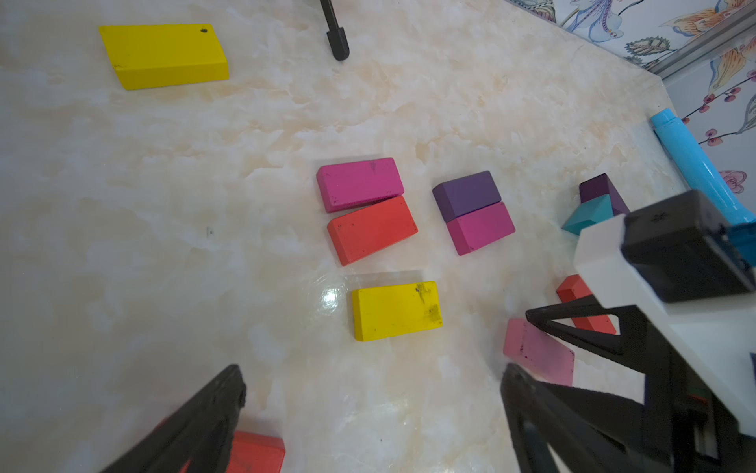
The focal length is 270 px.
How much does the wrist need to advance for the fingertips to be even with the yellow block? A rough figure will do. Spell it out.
Seven centimetres

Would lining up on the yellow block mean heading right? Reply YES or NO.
YES

